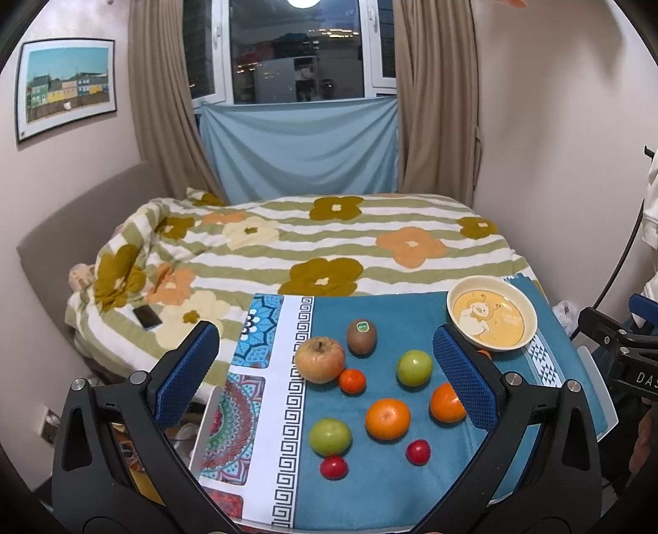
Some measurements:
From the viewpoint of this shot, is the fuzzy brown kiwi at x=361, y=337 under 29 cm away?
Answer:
No.
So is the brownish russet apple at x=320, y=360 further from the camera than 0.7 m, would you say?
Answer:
No.
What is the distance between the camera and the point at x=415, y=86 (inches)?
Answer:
46.2 in.
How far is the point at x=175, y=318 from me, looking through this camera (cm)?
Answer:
70.8 cm.
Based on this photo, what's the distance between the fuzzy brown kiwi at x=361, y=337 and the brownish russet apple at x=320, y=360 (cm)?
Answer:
8.9 cm.
